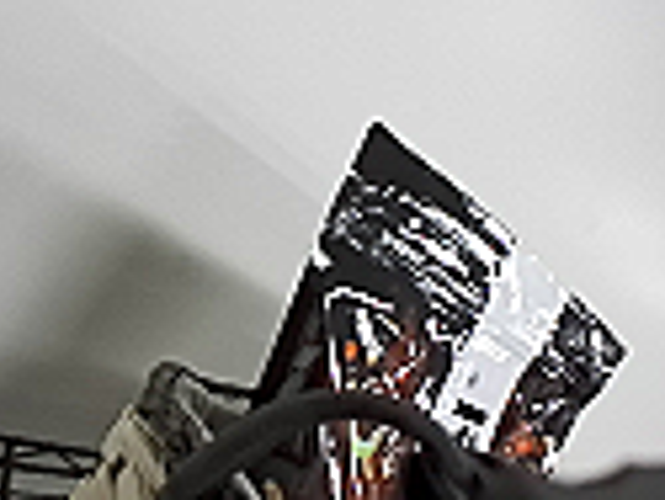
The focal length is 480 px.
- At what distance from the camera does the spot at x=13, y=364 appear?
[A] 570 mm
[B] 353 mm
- [B]
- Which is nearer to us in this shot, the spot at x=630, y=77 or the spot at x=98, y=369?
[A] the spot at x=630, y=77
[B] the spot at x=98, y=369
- [B]
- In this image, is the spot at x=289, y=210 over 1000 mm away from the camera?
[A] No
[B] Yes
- [A]
